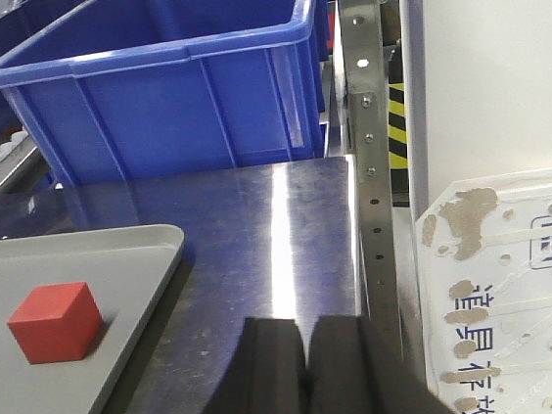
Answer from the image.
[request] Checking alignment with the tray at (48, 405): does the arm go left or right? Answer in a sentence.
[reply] With the gripper as reference, the tray at (48, 405) sits to the left.
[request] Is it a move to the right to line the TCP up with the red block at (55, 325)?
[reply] No.
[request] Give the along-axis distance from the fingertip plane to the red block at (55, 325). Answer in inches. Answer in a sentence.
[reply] Looking down the gripper's axis, the fingertips are behind the red block at (55, 325) by 6.0 inches.
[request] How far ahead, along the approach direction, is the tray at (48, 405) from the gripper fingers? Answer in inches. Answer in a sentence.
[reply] Along the tool axis, the tray at (48, 405) sits beyond the tool tip by 4.9 inches.
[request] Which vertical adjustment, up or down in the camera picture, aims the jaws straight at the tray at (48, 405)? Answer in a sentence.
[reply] In this camera frame, the fingers aim at the tray at (48, 405) once they move down.
